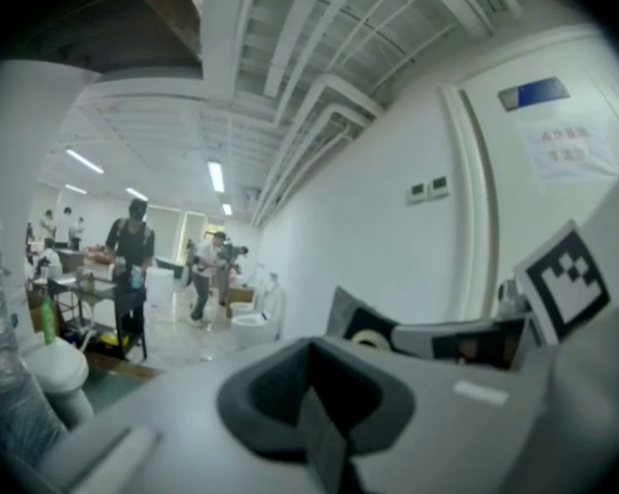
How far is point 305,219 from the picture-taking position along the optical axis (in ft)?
6.567

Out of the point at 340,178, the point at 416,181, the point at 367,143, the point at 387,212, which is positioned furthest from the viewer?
the point at 340,178

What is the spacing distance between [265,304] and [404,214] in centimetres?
226.1

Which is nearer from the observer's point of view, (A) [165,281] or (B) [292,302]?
(B) [292,302]

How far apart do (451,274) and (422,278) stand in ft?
0.407

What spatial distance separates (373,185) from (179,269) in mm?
6314

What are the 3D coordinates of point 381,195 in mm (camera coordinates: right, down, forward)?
(421, -309, 898)

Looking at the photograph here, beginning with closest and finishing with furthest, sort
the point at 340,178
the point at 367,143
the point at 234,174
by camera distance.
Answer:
the point at 367,143 < the point at 340,178 < the point at 234,174

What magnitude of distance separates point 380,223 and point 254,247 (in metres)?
5.030

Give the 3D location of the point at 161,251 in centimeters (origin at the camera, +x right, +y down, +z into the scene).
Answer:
(-517.3, 7.7, 455.2)

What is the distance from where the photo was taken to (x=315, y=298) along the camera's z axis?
1.390 metres

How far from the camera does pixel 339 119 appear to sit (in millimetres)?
1206

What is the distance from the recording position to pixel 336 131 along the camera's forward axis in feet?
4.617

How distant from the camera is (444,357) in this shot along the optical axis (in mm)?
89

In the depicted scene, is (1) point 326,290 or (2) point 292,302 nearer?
(1) point 326,290

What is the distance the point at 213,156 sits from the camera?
220.0cm

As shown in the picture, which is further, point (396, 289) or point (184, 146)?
point (184, 146)

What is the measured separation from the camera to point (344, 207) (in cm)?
125.0

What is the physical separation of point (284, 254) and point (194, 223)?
454.5cm

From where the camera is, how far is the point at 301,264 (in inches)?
72.56

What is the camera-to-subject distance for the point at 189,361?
1.362m

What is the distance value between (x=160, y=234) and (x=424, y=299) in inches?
273.02

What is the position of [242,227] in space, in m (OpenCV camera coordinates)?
(-2.215, -0.667, 5.205)
